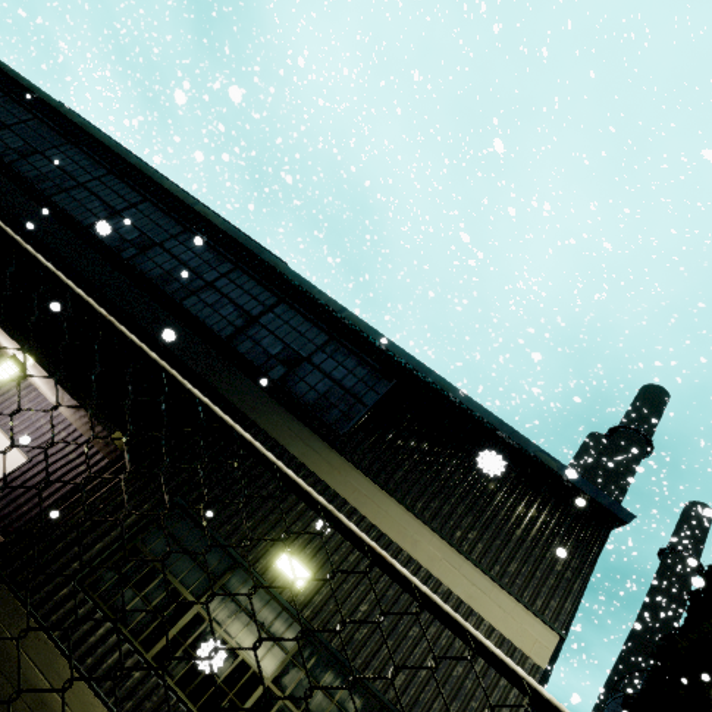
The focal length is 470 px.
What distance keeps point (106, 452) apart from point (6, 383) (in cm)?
305

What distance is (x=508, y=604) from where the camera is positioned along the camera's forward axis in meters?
5.90

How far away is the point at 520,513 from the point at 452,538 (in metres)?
1.16

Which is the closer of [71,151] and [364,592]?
[364,592]

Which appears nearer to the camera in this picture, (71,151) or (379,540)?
(379,540)

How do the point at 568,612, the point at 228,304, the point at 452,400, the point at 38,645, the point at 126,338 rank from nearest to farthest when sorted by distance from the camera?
the point at 126,338, the point at 38,645, the point at 568,612, the point at 452,400, the point at 228,304

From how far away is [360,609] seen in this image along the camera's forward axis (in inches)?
221

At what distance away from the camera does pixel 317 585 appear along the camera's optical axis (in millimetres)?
5730

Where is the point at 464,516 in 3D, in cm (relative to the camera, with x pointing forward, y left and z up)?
(658, -157, -234)

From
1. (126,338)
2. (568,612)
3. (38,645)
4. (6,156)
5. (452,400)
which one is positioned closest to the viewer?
(126,338)

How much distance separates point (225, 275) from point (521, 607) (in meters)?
7.43

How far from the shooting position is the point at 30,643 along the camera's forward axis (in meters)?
4.95

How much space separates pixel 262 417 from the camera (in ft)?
23.4

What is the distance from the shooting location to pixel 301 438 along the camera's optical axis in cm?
701

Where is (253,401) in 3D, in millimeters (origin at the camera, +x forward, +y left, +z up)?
(7291, 1600, -746)

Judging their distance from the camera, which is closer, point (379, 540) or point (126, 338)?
point (126, 338)

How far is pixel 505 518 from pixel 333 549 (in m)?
2.56

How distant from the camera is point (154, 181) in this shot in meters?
10.2

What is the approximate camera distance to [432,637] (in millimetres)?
5522

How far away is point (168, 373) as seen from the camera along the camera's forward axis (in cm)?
136

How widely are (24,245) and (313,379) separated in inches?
250

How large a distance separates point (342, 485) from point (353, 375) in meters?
2.10

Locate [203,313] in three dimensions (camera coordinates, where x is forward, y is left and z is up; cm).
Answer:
(845, 270, 70)
